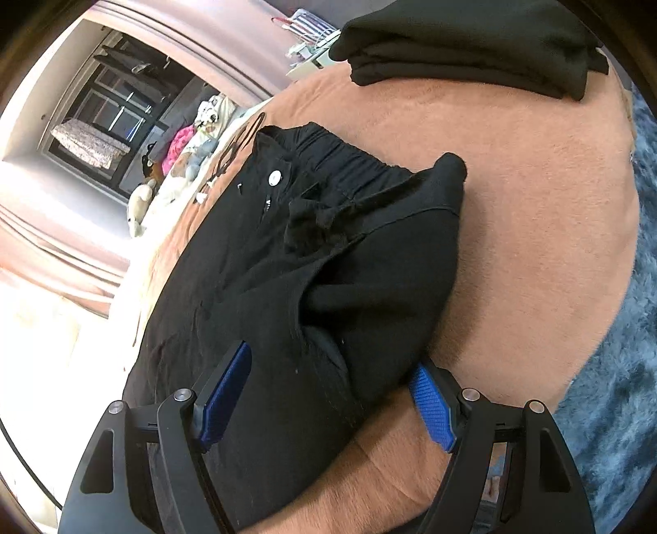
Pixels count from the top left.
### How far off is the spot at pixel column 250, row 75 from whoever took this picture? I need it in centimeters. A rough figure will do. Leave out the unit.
116

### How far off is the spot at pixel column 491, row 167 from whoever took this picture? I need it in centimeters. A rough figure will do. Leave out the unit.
13

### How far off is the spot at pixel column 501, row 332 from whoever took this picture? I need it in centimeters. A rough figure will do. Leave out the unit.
10

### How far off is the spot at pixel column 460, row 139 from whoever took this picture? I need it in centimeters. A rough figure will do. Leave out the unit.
15

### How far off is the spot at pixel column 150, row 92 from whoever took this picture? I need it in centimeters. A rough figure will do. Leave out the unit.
116

